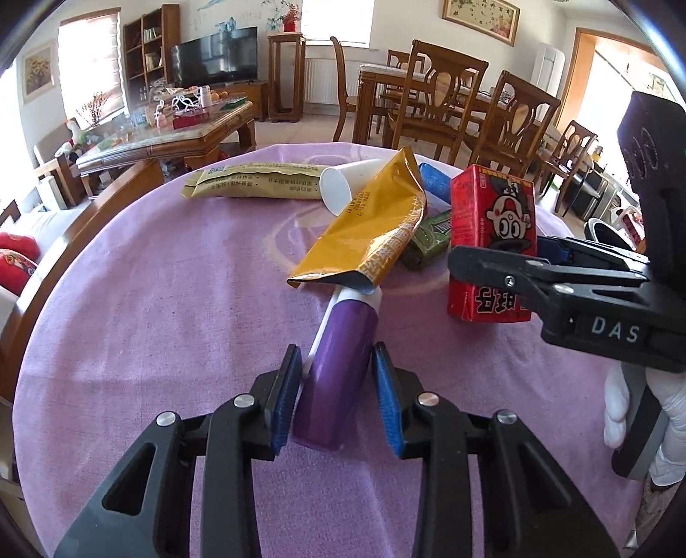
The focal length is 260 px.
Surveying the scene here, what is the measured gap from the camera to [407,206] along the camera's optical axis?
0.559 ft

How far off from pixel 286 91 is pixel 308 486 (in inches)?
136.01

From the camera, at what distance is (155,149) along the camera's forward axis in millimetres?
1194

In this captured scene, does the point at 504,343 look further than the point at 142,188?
No

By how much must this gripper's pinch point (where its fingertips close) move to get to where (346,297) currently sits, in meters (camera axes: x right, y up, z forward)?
(0.005, 0.030, 0.001)

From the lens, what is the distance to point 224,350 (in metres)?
0.13

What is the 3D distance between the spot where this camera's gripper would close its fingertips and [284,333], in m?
0.03

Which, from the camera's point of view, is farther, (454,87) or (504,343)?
(454,87)

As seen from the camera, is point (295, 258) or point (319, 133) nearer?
point (295, 258)

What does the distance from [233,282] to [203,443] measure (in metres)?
0.11

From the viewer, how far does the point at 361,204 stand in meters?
0.18

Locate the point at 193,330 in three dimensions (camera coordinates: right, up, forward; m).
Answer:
(-0.084, -0.025, 0.138)

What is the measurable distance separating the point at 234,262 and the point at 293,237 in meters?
0.05

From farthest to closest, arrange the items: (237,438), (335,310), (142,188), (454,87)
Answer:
(454,87)
(142,188)
(335,310)
(237,438)

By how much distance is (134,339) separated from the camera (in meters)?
0.13

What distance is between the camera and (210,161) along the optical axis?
53.20 inches

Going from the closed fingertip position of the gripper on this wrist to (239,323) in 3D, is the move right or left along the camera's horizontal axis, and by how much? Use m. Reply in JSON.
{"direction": "left", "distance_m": 0.056}

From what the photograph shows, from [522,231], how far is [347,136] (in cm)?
246.6

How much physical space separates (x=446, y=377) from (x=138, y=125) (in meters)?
2.51

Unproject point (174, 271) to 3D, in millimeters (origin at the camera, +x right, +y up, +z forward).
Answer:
(-116, 11, 164)

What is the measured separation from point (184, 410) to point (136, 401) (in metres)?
0.03

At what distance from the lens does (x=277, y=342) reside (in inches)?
5.48

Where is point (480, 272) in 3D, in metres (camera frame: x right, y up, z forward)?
(0.058, 0.006, 0.095)

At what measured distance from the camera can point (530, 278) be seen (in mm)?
75

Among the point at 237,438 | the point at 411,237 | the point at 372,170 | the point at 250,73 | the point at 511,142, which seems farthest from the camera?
the point at 250,73

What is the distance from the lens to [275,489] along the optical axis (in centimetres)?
9.1

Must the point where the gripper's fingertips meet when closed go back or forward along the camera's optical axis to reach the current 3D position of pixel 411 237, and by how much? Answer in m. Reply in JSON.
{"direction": "forward", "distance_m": 0.027}
